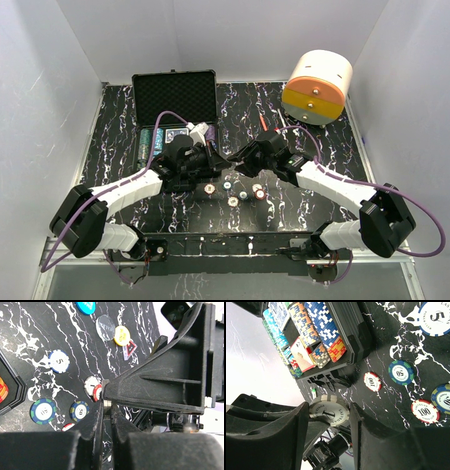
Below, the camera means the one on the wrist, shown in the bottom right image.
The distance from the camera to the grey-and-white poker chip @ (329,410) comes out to 0.142m.
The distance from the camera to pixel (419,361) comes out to 0.194m.
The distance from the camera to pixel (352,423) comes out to 0.132m.
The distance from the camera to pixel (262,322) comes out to 0.414m.
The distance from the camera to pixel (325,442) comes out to 0.508m.
